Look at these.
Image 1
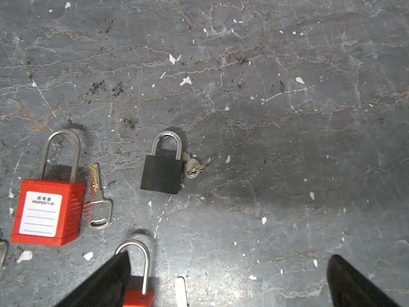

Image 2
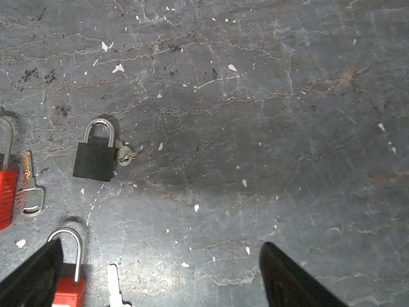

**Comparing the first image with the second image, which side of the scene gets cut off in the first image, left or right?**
right

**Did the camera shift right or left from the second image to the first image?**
left

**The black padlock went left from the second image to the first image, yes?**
no

